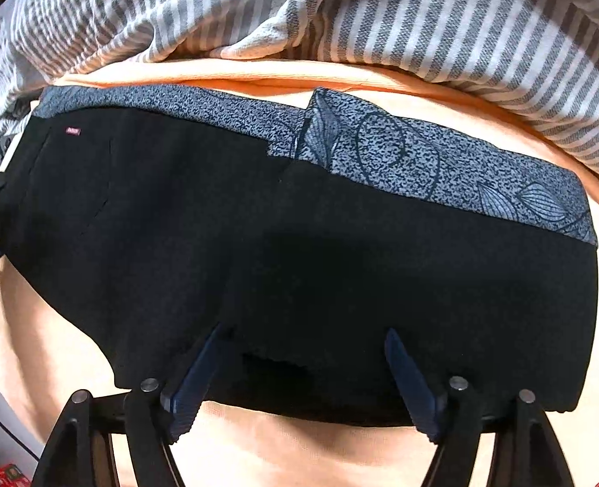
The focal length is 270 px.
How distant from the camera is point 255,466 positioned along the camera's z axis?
0.322ft

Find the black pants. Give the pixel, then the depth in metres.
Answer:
(291,244), 0.124 metres

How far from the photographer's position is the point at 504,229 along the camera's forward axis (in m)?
0.118

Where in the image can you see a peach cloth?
(308,477)

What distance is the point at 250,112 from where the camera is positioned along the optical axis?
0.147 metres

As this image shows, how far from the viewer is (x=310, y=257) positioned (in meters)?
0.122

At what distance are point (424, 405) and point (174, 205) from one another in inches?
5.81

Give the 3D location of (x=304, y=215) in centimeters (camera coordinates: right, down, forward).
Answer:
(0.3, -1.4, 12.8)

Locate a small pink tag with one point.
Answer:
(73,131)

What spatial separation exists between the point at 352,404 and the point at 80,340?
6.68 inches

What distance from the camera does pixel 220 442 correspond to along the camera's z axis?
103 mm

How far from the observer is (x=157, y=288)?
0.404 ft

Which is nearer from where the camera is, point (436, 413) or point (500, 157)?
point (436, 413)

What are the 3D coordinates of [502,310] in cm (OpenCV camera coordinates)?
(10.4, 3.2, 10.4)

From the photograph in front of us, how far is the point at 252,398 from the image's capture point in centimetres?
10.4

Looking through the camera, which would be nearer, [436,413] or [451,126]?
[436,413]

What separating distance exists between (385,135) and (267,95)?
85mm

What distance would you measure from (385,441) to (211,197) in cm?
15.4

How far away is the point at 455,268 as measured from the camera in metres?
0.115

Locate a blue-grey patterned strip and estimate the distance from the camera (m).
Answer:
(437, 171), 0.128 m

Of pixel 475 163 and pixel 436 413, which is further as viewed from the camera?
pixel 475 163
